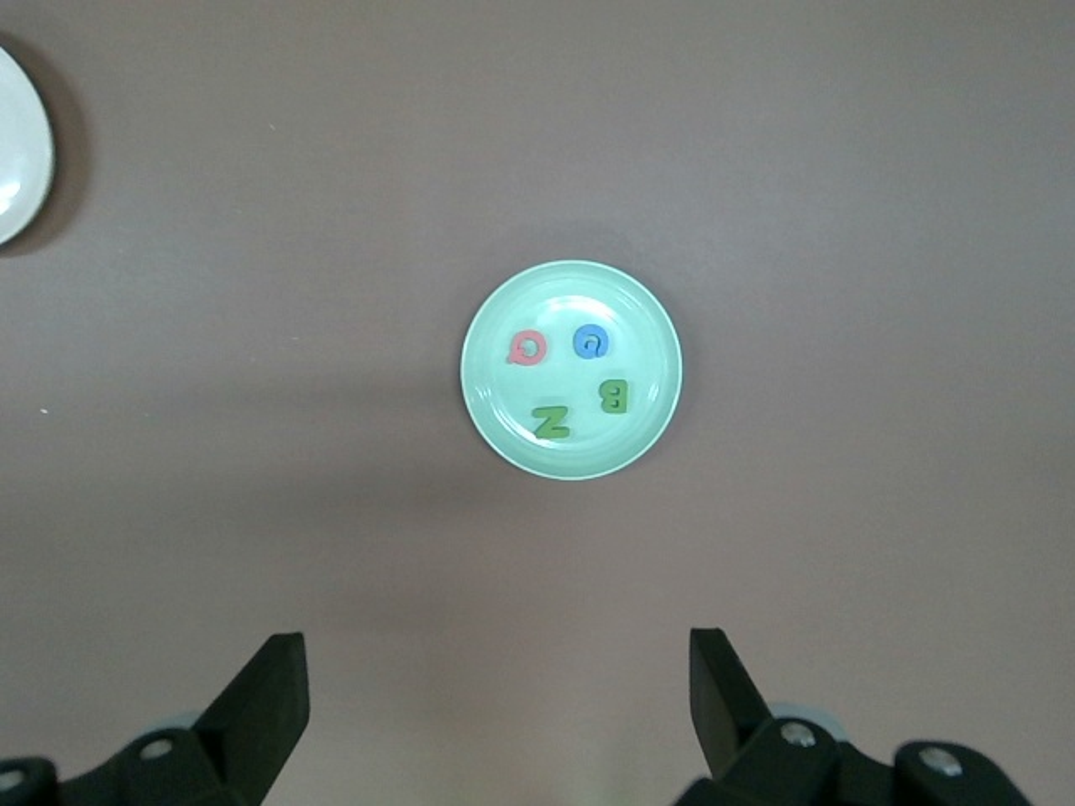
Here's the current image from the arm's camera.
Q1. Am I right that the mint green plate is wider than 30 centimeters?
A1. no

